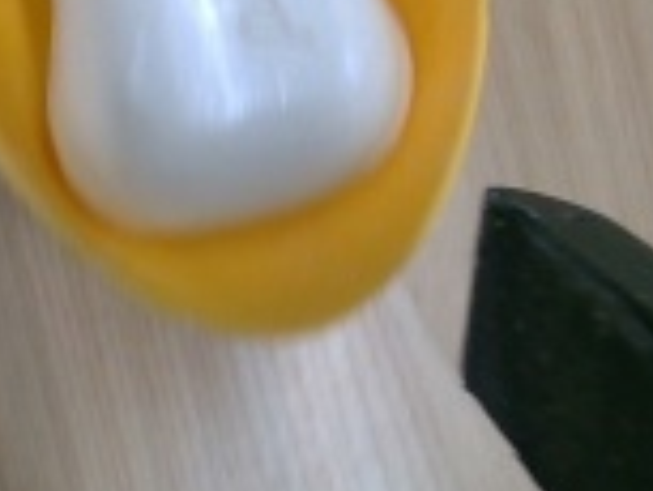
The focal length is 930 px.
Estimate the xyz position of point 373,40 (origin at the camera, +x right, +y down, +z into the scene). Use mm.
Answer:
(6, -29, 132)

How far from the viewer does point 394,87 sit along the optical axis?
0.445 feet

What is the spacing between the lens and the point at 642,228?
19.6cm

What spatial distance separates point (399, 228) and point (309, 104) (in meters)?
0.022

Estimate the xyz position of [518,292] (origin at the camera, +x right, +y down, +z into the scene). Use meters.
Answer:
(0.018, 0.004, 0.098)

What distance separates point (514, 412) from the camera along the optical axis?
0.329 feet

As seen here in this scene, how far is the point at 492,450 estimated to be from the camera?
0.628 feet

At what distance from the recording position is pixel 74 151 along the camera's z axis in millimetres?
125

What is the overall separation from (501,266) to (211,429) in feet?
0.300

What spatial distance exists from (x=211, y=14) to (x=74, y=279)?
6.6 centimetres

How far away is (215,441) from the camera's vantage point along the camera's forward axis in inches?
6.97

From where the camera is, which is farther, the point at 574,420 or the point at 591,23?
the point at 591,23

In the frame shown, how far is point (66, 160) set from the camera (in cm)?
12.6

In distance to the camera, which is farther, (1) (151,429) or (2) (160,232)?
(1) (151,429)

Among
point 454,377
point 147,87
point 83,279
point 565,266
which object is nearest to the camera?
point 565,266

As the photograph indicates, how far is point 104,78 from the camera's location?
0.122 metres

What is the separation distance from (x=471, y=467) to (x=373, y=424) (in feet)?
0.069

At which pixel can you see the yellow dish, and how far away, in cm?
[198,258], 13.0 cm
